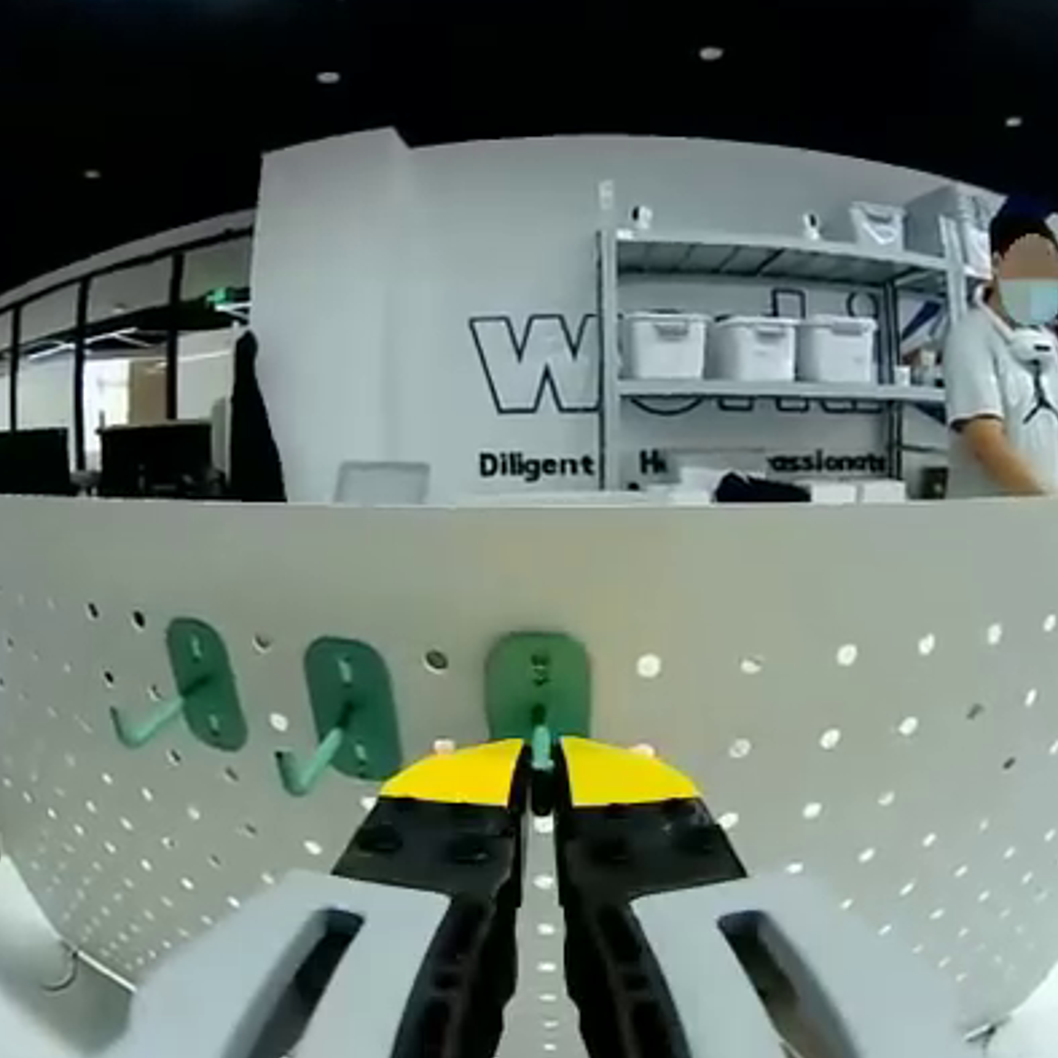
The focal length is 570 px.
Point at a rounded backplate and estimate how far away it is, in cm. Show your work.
Location: (538, 686)
Edge pixels: (484, 686), (592, 686)
Size in the image = 592 − 484 = 108 px
Actual size ≈ 2.6 cm
Distance from the camera = focal length × actual size ÷ size in the image = 570 × 2.6 ÷ 108 = 13.7 cm
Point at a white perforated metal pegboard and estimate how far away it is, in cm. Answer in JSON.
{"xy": [849, 702], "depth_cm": 12.3}
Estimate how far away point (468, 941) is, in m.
0.048
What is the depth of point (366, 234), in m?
2.492
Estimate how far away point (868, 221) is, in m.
1.994
